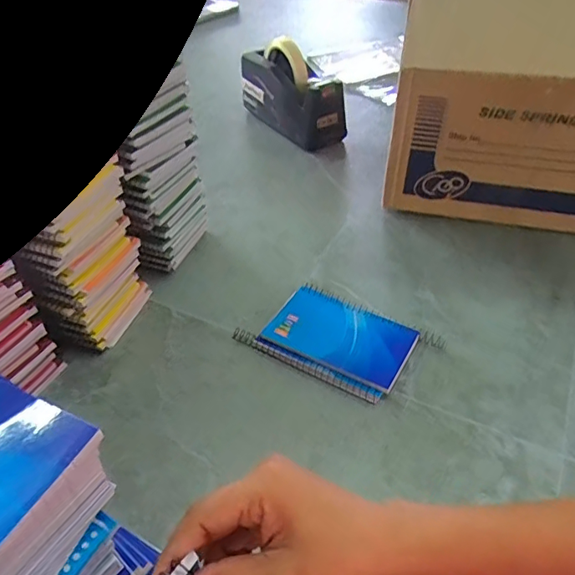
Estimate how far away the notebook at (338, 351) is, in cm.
48.7
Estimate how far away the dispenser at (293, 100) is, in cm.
82.2
